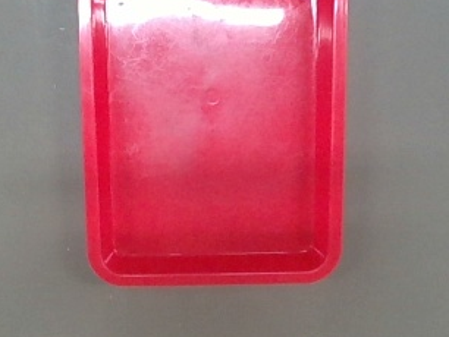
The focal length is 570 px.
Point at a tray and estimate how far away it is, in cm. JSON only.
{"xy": [213, 56], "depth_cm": 58.9}
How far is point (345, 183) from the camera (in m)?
0.608
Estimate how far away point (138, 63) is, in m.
0.590
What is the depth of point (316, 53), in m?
0.588
